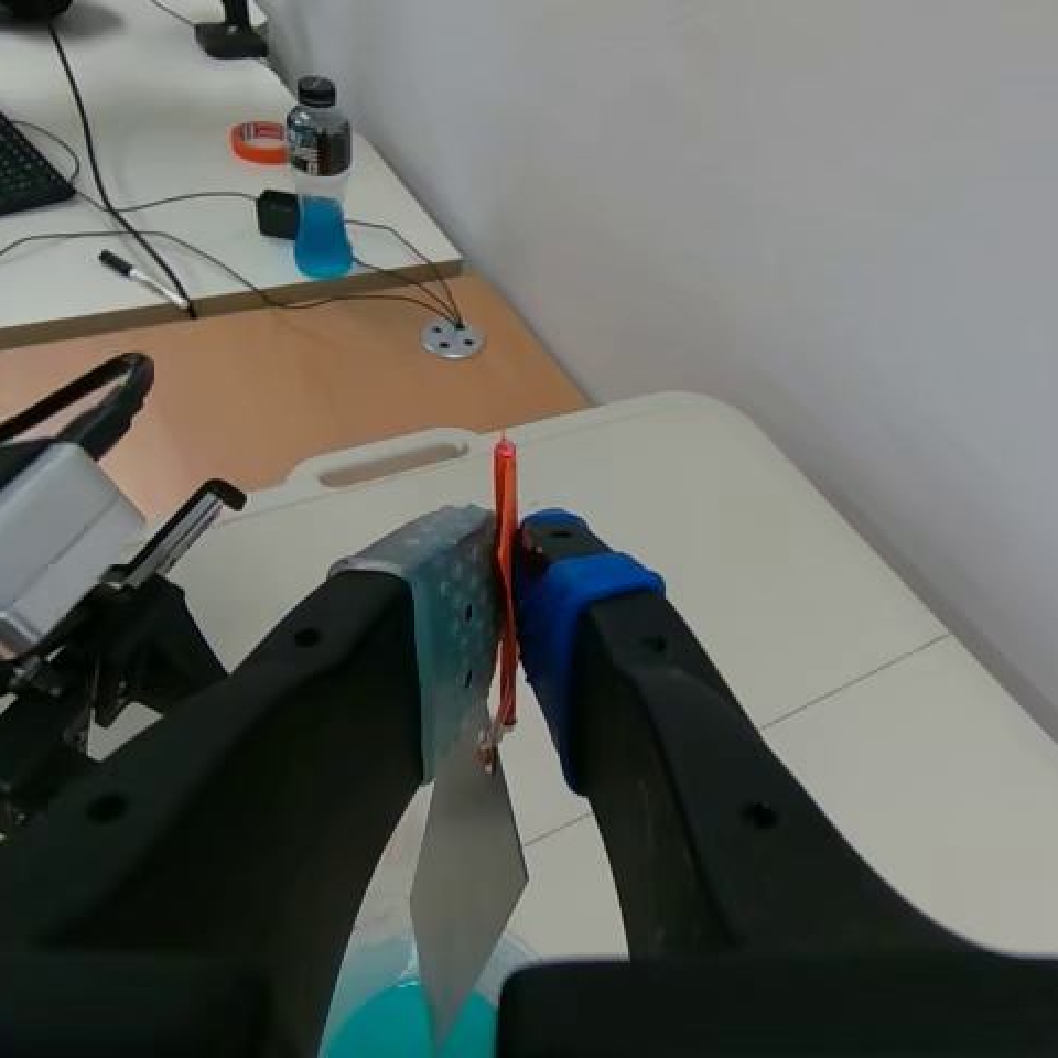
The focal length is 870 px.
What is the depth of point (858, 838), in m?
0.47
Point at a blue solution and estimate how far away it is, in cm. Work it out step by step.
Position in the image: (320, 247)
Edges: (324, 199), (324, 278)
Apparent size = 278 - 199 = 79 px
True size ≈ 9.3 cm
Distance from the camera = focal length * true size / apparent size = 870 * 9.3 / 79 = 102.4 cm
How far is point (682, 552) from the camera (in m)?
0.59
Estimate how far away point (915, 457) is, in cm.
65.8
